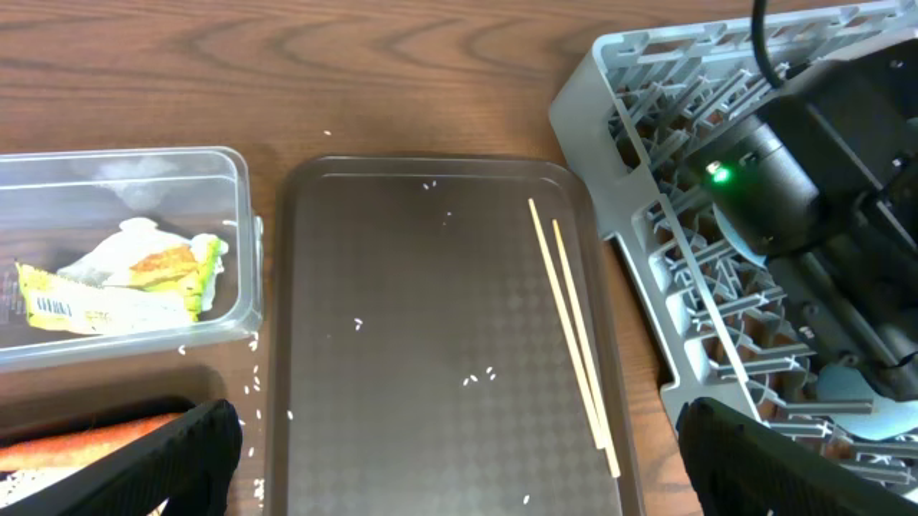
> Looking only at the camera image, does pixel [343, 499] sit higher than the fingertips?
no
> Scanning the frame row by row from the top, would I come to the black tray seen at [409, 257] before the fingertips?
yes
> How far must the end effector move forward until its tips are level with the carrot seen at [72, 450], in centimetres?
approximately 15.6 cm
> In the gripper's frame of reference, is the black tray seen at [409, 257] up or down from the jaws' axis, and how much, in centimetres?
11.6 cm down
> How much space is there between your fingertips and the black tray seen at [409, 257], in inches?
approximately 13.3 in
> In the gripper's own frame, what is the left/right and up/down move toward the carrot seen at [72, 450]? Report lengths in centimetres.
26.9 cm left, 18.8 cm down
